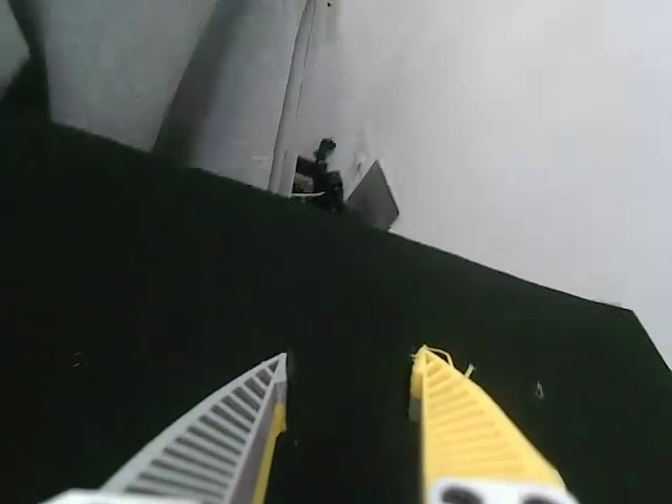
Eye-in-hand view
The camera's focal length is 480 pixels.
Q1. How far into the scene is the point at (615, 353), counting from the camera? Roughly is fine. Say it as you would aloud.
A1. fifty-nine centimetres

Q2. how far away is the point at (244, 217) from the camera in this shot
Roughly is fine. Say it as you would aloud.
A2. forty-two centimetres

Q3. Where along the depth axis is the point at (389, 385), counting from the camera? Roughly is fine. Say it as you would aloud.
A3. thirty-seven centimetres

